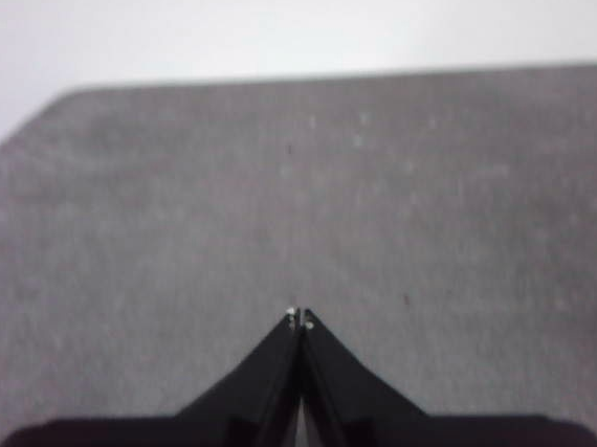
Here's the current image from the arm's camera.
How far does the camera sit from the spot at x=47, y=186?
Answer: around 46.1 centimetres
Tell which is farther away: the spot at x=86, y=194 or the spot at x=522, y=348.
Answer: the spot at x=86, y=194
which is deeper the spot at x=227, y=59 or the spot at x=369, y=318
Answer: the spot at x=227, y=59
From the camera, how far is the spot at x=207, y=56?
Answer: around 74.4 centimetres
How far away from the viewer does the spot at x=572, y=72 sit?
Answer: around 70.1 centimetres
